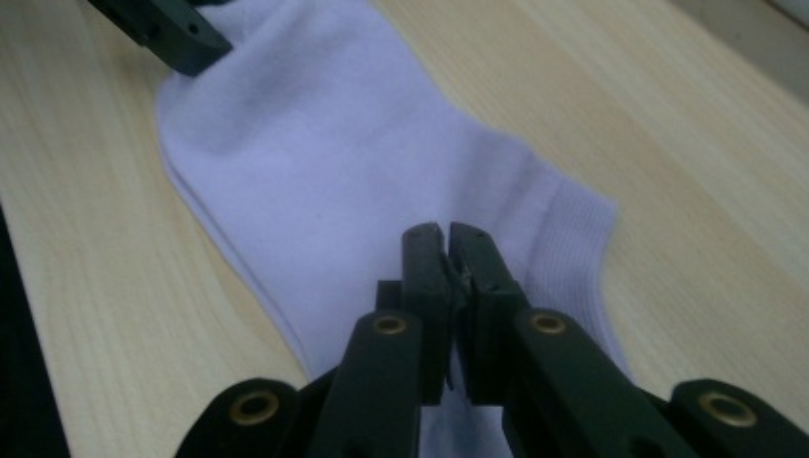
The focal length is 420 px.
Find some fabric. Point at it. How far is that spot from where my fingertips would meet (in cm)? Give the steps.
Where the fingertips would meet: pixel (436, 253), depth ~ 11.2 cm
Fabric: pixel (325, 155), depth ~ 11.7 cm
Ahead = object depth - fingertip depth = 11.7 - 11.2 = 0.5 cm
Right of the fingertips ~ -3.1 cm
Down from the fingertips ~ -2.7 cm
Straight-line distance = sqrt(ahead**2 + right**2 + down**2) = sqrt(0.5**2 + (-3.1)**2 + (-2.7)**2) = 4.1 cm
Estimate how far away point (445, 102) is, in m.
0.134
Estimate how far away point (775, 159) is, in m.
0.134
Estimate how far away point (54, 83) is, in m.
0.146
